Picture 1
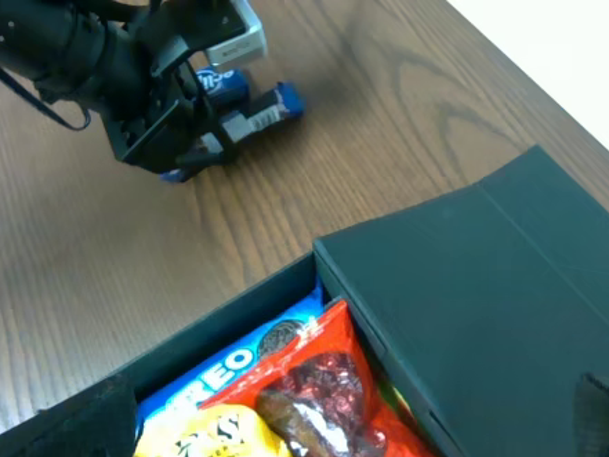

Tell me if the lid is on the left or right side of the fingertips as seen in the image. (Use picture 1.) right
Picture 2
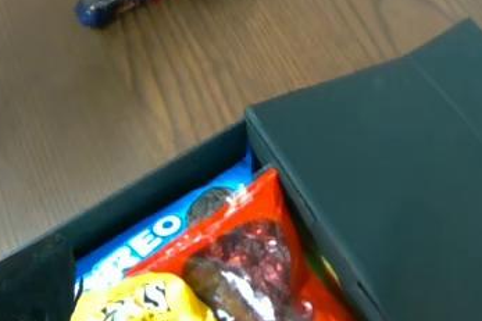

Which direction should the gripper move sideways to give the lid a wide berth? left
